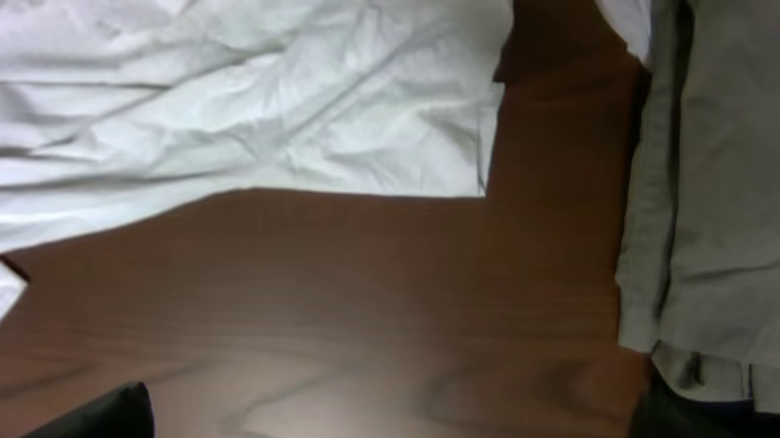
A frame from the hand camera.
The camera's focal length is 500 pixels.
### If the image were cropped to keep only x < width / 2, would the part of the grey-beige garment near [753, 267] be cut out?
yes

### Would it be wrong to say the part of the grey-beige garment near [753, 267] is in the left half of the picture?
yes

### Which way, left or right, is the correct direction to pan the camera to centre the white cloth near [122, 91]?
left

